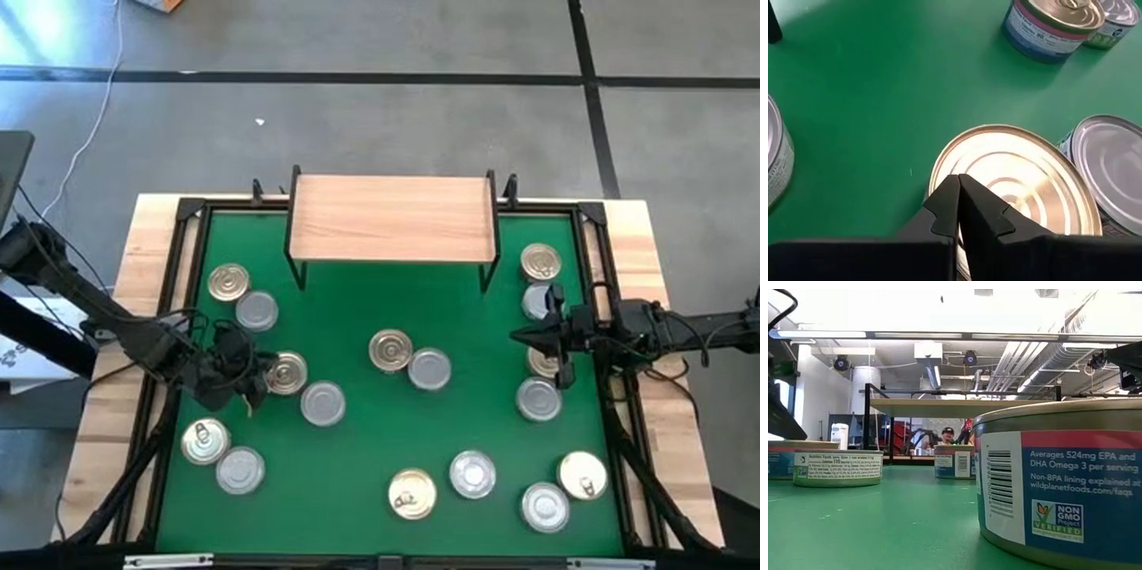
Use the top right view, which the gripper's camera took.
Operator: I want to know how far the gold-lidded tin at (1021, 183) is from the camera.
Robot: Roughly 13.6 cm.
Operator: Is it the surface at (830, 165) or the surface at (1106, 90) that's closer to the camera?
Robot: The surface at (830, 165).
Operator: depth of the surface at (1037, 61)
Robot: Roughly 24.7 cm.
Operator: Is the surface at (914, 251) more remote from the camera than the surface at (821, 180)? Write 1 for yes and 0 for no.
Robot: 0
